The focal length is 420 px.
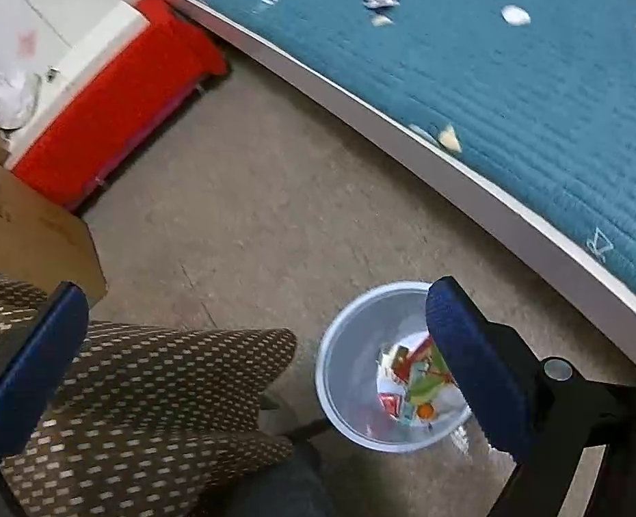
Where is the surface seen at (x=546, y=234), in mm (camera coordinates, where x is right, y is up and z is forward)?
(254, 13, 421)

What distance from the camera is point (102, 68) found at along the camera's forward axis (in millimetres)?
1085

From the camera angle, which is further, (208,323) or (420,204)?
(208,323)

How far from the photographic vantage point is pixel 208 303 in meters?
1.06

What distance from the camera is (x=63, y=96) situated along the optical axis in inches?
42.70

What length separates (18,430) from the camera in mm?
65

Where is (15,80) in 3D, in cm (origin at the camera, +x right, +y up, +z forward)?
(-104.4, 57.1, 108.4)

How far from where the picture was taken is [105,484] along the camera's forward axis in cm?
18.3

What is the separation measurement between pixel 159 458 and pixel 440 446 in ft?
2.19

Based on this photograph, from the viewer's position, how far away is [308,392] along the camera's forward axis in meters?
0.88

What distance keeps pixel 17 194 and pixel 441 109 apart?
1185 millimetres

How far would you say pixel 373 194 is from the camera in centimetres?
99.1

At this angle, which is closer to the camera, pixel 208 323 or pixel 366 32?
pixel 366 32

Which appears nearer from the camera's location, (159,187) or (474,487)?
(474,487)

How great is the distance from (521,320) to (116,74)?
1277 millimetres

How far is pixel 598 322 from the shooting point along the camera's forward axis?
458 millimetres

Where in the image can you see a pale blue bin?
(347, 358)

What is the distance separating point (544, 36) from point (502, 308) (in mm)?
511
